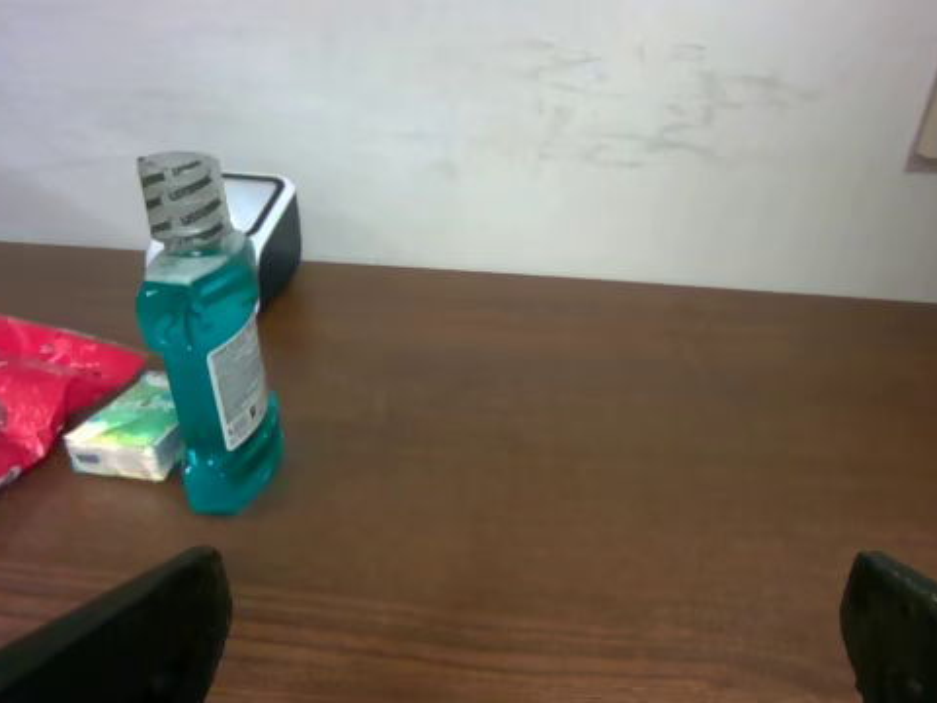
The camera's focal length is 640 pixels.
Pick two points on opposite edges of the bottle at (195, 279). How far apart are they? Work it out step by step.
Real size ~ 17.7 cm
Opposite edges: (175, 153), (232, 512)
Apparent size = sqrt((232 - 175)**2 + (512 - 153)**2) = 363 px
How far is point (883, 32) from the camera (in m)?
0.523
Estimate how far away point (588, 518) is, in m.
0.344
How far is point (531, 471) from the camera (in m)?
0.376
